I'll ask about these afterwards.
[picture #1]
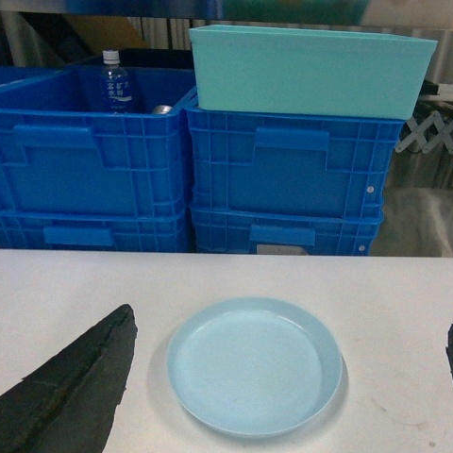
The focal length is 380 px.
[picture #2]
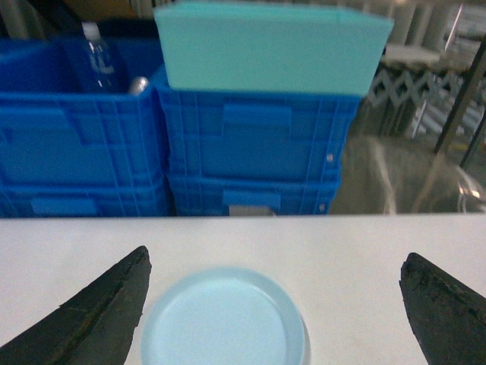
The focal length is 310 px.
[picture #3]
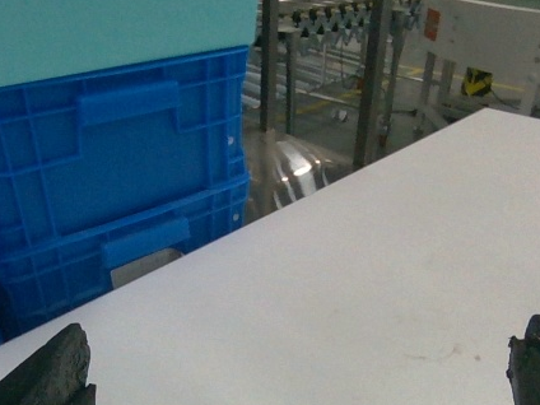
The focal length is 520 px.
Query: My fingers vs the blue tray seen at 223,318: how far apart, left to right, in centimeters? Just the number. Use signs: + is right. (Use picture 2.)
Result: -4.1
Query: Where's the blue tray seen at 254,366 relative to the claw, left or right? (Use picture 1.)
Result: left
